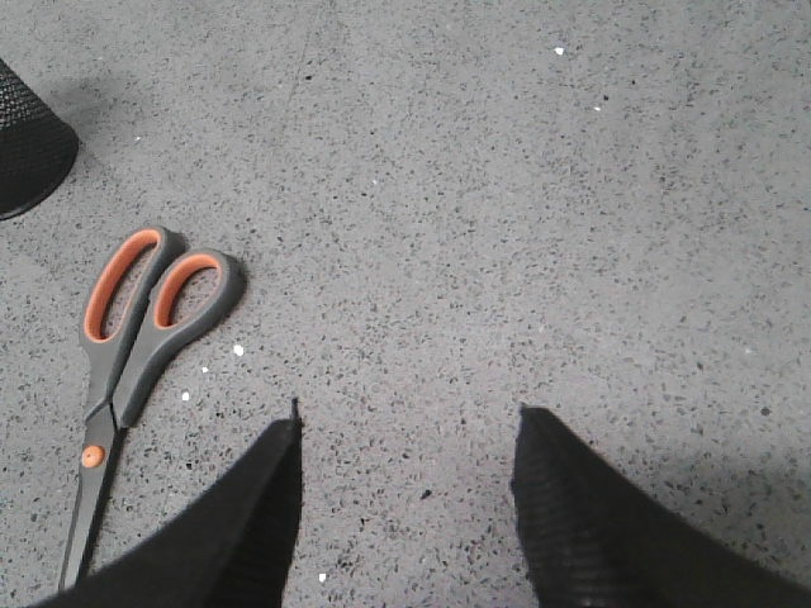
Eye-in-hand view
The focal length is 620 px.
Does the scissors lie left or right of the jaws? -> left
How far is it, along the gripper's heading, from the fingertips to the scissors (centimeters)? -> around 16.8 centimeters
